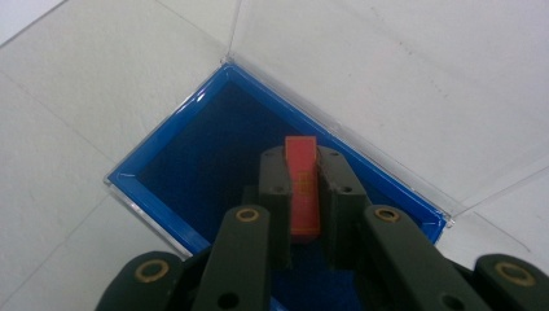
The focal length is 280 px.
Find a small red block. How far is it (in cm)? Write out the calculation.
Position in the image: (302, 185)
Endpoints: (301, 136), (303, 239)
Size in pixels = √((303 - 301)² + (239 - 136)²) = 103 px
Actual size ≈ 3.8 cm
Distance = focal length × actual size / size in pixels = 280 × 3.8 / 103 = 10.3 cm
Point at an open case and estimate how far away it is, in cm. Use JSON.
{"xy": [194, 156], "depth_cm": 13.1}
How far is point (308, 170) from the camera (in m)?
0.10
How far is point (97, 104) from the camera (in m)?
0.15
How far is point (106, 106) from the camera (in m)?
0.15
